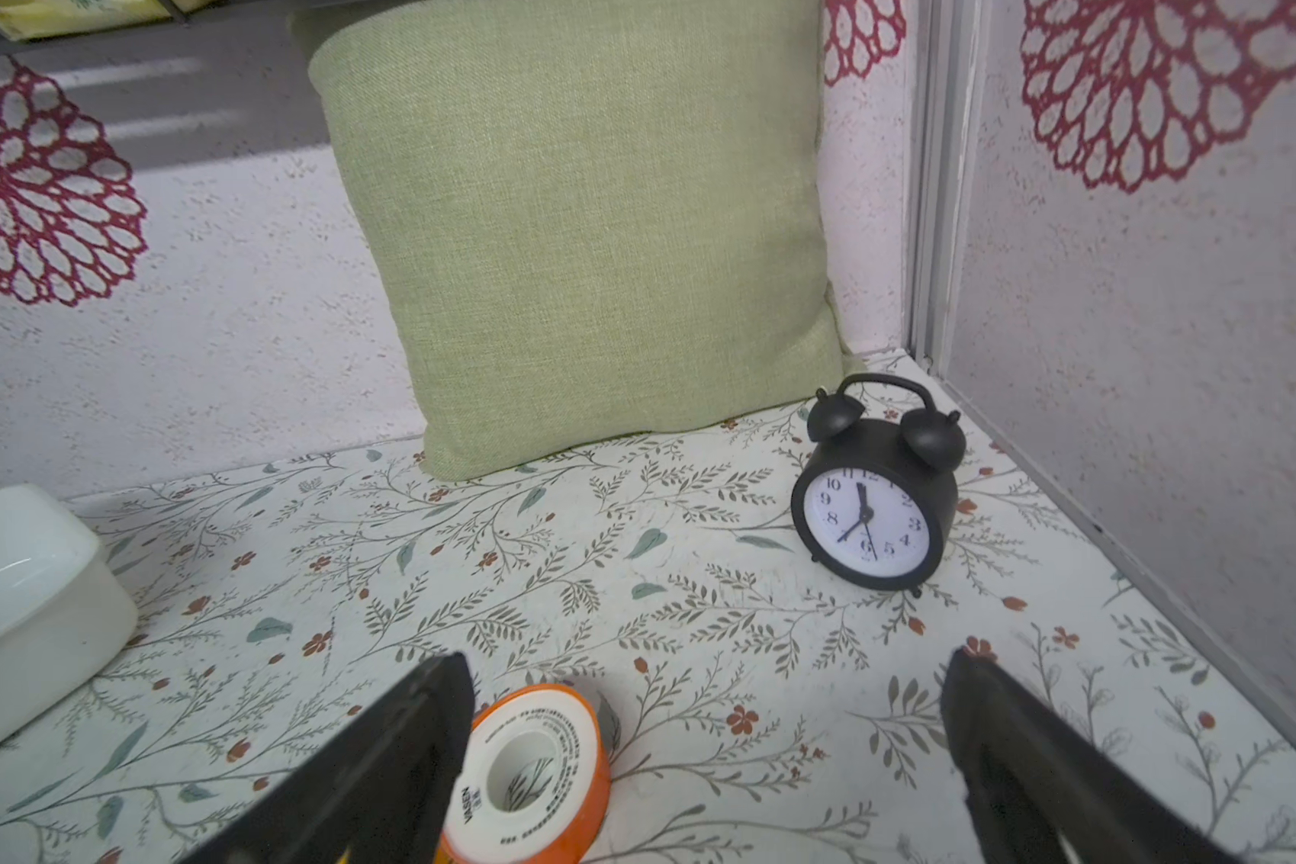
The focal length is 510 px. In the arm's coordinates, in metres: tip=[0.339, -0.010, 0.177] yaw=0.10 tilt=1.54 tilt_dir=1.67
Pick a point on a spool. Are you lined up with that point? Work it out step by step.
Spool: pixel (557, 773)
Where the gripper would land if it went straight down: below the picture
Offset right in the picture ~ -0.090 m
Offset up in the picture ~ 0.066 m
Picture right, in the arm's axes = (cos(yaw), sin(yaw)) = (cos(0.10), sin(0.10)) = (0.995, 0.100)
Picture up, in the arm's axes = (-sin(yaw), cos(yaw)) = (-0.100, 0.995)
Move = offset right * picture right + offset up * picture up = -0.090 * (0.995, 0.100) + 0.066 * (-0.100, 0.995) = (-0.096, 0.057) m
Target = tip + move = (0.339, -0.010) + (-0.096, 0.057) = (0.243, 0.047) m
Length of the move = sqrt((-0.096)**2 + 0.057**2) = 0.112 m
Lined up (within 0.02 m)? 0.112 >= 0.02, so no
